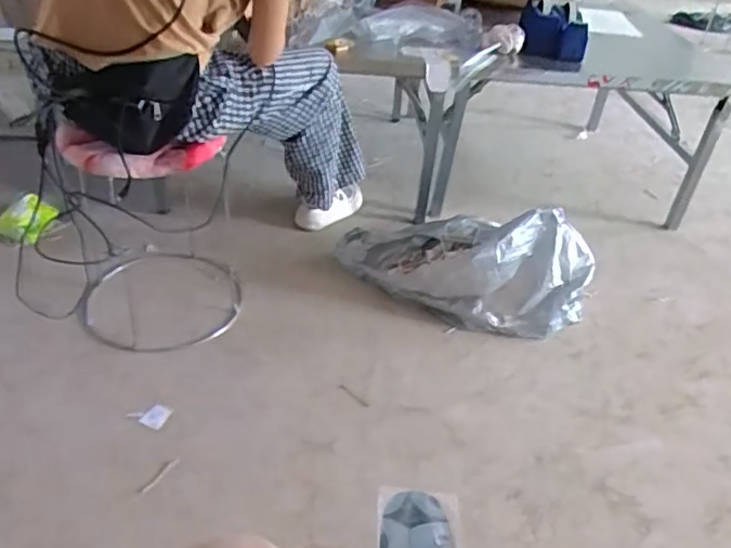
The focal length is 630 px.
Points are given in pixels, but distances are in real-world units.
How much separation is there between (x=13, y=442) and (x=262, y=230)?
0.820 meters

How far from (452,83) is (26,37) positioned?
0.923 metres

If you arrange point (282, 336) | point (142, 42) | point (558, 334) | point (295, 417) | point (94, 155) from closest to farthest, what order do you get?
point (142, 42), point (94, 155), point (295, 417), point (282, 336), point (558, 334)

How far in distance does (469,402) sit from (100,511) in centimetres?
70.4

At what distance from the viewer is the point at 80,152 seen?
1.116 meters

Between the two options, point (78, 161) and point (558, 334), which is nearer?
point (78, 161)

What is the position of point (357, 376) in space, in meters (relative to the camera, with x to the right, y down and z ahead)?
(-0.016, 0.210, 1.297)

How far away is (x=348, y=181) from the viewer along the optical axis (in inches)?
67.96

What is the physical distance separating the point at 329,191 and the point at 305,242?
14.8cm

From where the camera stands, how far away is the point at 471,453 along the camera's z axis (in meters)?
1.188

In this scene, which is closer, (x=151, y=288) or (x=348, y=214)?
(x=151, y=288)

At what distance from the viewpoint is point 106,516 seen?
101.0cm

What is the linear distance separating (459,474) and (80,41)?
1.009 metres

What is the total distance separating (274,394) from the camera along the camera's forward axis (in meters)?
1.251

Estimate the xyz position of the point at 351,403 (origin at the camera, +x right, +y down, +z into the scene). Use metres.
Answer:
(-0.029, 0.260, 1.267)

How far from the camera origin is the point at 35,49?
103.6 centimetres

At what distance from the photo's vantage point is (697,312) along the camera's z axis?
5.271ft

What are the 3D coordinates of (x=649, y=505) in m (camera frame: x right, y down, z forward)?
(0.510, 0.416, 1.148)

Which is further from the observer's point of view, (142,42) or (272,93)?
(272,93)

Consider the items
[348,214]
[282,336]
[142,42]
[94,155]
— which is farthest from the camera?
[348,214]

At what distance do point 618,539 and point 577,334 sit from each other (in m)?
0.530

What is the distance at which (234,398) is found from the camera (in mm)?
1244

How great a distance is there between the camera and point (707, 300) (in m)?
1.652
